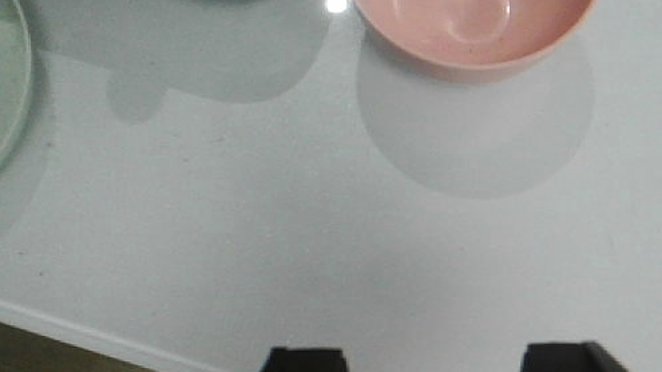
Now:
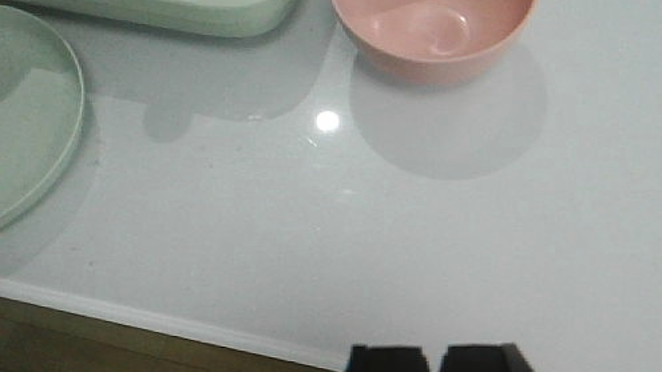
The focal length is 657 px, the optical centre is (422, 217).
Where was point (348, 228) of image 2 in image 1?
[345, 249]
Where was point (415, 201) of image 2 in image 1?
[425, 221]
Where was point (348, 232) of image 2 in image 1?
[344, 254]
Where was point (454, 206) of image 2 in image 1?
[470, 231]
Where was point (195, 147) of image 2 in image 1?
[169, 133]
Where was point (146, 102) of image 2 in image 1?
[110, 69]
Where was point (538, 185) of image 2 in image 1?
[571, 211]
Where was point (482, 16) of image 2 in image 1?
out of view
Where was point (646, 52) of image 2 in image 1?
out of view
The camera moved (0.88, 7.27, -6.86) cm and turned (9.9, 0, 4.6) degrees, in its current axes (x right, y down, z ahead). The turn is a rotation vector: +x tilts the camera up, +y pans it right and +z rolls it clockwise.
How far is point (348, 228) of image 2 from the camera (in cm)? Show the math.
Same point in image 1: (345, 249)
Lens distortion: small
Without the rotation = (345, 249) rotated by (-9.9, 0, -4.6) degrees = (351, 371)
Shift in y = 371 - 228 = 143 px
Pixels from centre = 371 - 217 = 154 px
Depth = (focal length * move down - pixels from centre * move ahead) / shift = (657 * 7.27 - 154 * (-6.86)) / 143 = (4776.39 - (-1056.44)) / 143 = 5832.83 / 143 = 40.8 cm
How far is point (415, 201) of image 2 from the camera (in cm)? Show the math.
Same point in image 1: (425, 221)
Lens distortion: small
Without the rotation = (425, 221) rotated by (-9.9, 0, -4.6) degrees = (430, 335)
Shift in y = 335 - 201 = 134 px
Pixels from centre = 335 - 217 = 118 px
Depth = (focal length * move down - pixels from centre * move ahead) / shift = (657 * 7.27 - 118 * (-6.86)) / 134 = (4776.39 - (-809.48)) / 134 = 5585.87 / 134 = 41.7 cm
